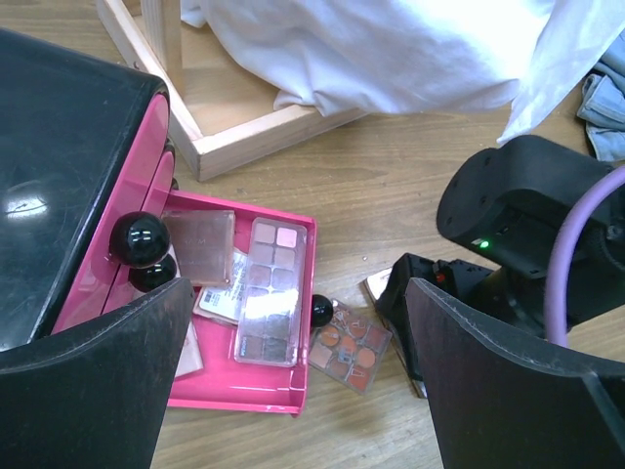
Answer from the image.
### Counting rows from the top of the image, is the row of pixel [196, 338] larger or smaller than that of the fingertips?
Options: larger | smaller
larger

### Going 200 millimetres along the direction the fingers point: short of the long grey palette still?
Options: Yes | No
No

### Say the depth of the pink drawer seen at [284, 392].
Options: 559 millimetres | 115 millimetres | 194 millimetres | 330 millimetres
330 millimetres

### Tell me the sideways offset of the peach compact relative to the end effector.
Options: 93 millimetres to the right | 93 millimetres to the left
93 millimetres to the left

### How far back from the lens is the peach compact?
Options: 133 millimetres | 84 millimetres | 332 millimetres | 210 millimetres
332 millimetres

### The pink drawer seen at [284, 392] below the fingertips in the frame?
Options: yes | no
yes

